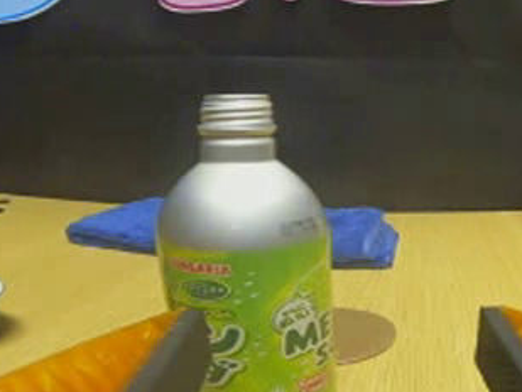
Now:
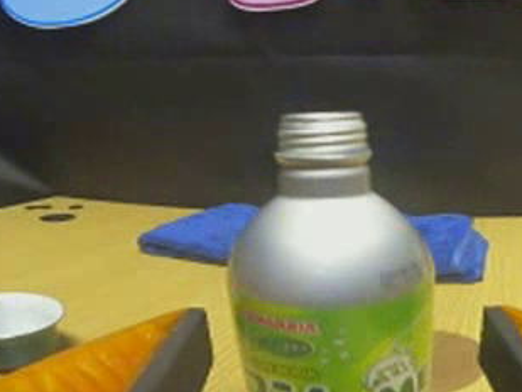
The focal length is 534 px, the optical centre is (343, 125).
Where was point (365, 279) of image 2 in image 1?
[270, 229]
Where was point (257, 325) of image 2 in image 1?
[180, 271]
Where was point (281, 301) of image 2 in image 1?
[199, 248]
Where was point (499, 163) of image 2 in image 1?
[408, 160]
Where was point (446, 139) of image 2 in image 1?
[359, 137]
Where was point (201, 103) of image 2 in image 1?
[127, 100]
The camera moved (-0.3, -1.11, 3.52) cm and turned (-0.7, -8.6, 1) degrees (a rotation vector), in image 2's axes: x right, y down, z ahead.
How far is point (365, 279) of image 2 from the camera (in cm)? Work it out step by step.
In image 1: (270, 229)
Lens distortion: too large to triangulate
Estimated depth ≈ 14.7 cm
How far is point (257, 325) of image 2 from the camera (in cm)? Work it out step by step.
In image 1: (180, 271)
Lens distortion: too large to triangulate
Estimated depth ≈ 15.4 cm
